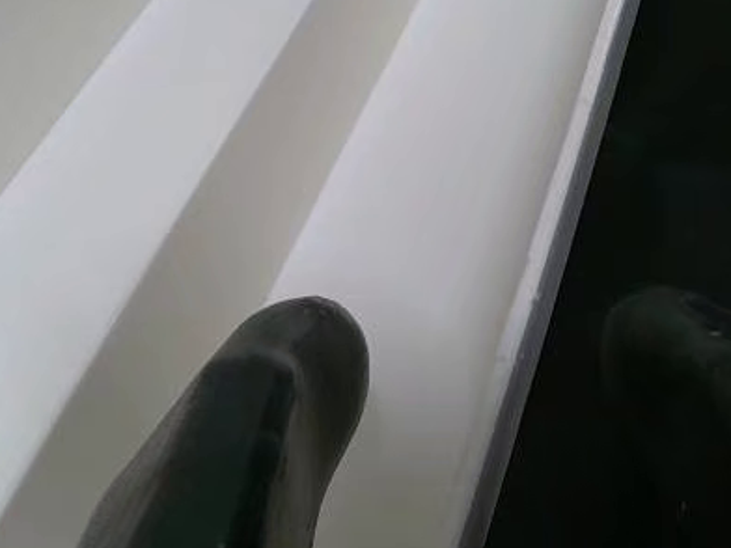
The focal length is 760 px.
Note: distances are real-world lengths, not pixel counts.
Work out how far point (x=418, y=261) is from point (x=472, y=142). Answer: Approximately 3.3cm
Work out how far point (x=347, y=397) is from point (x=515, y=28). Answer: Approximately 10.8cm
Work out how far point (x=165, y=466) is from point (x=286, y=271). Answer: Approximately 9.1cm
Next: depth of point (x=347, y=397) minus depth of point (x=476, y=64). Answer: Approximately -7.3cm
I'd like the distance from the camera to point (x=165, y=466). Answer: Approximately 6.2cm
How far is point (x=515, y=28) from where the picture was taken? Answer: Approximately 17.3cm
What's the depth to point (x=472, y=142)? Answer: Approximately 16.3cm
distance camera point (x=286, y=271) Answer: Approximately 15.2cm
